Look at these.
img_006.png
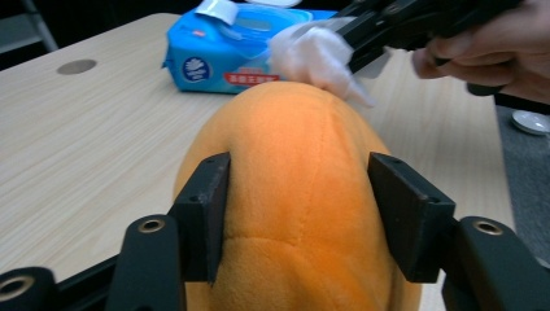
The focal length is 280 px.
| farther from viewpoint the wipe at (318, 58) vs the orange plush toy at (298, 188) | The wipe. |
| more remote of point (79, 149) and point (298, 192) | Point (79, 149). |
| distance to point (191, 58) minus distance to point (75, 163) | 54 mm. |
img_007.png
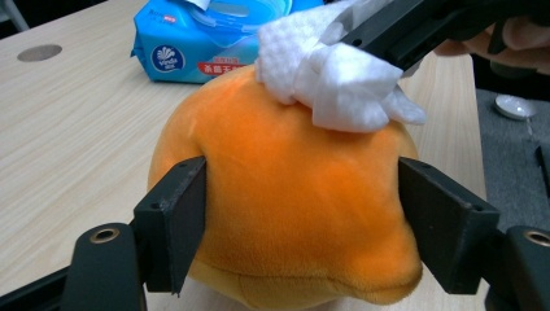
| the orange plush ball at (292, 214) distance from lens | 77 mm. |
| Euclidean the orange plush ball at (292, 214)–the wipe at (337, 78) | 38 mm. |
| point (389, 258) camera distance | 73 mm. |
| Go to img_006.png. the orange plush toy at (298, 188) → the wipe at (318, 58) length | 75 mm. |
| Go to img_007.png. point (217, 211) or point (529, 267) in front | Point (529, 267). |
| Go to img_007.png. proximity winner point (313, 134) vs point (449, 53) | Point (313, 134). |
